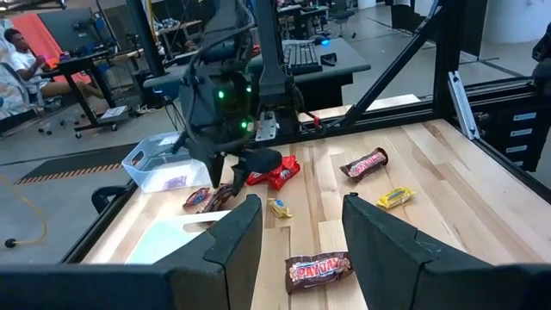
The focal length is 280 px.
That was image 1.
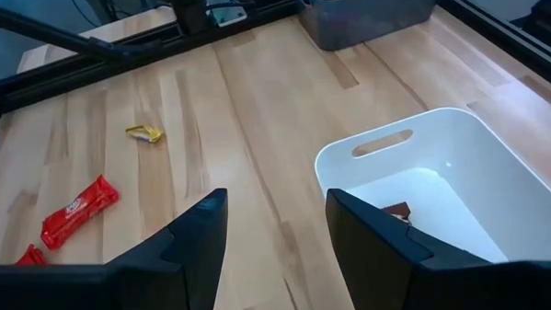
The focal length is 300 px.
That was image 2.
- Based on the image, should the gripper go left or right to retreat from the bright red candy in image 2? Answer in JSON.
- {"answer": "right"}
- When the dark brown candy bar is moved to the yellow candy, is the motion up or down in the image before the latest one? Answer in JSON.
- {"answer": "up"}
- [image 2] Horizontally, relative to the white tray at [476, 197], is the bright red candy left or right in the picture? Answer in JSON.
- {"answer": "left"}
